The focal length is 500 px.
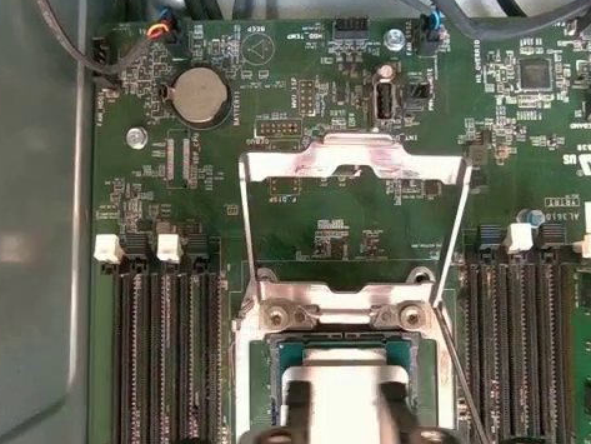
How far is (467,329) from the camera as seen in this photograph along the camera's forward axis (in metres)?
0.171

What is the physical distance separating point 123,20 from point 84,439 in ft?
0.519

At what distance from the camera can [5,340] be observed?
13.8 cm

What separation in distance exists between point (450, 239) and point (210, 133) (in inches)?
3.71

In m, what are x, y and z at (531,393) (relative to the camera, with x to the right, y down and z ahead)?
(0.082, 0.059, 0.168)

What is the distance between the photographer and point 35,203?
153 millimetres

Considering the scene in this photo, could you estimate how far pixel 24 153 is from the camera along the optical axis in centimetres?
14.7

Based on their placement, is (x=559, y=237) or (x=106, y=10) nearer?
(x=559, y=237)

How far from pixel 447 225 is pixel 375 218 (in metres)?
0.026

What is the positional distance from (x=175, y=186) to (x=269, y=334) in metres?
0.063

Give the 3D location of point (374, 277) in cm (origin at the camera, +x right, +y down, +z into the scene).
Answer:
(2.8, 1.9, 17.6)

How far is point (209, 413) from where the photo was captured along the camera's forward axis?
6.91 inches

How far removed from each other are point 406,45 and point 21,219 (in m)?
0.140

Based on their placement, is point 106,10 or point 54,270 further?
point 106,10

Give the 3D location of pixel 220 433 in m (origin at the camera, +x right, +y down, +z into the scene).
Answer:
(-0.026, 0.074, 0.175)

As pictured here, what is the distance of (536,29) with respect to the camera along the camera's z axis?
16.9cm

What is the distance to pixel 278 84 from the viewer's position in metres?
0.181

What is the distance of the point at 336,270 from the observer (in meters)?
0.176

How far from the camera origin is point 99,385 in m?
0.178

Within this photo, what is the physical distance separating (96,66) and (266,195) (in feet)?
0.233
